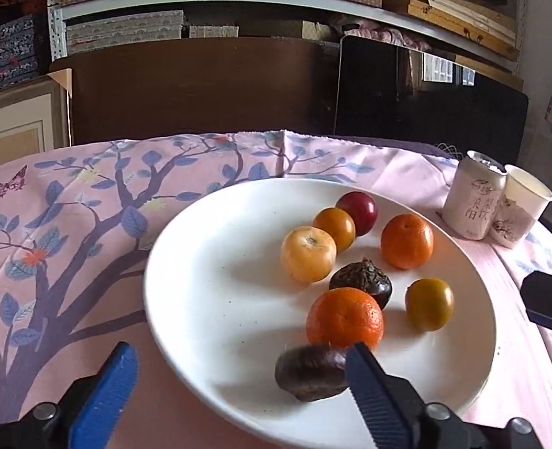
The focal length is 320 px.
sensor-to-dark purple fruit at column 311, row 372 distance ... 0.141 m
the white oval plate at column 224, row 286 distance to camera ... 0.228 m
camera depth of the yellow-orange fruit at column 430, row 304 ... 0.192 m
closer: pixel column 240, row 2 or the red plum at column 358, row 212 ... the red plum at column 358, row 212
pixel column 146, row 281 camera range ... 0.183 m
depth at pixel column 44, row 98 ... 0.771 m
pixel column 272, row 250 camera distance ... 0.268 m
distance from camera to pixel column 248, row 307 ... 0.215 m
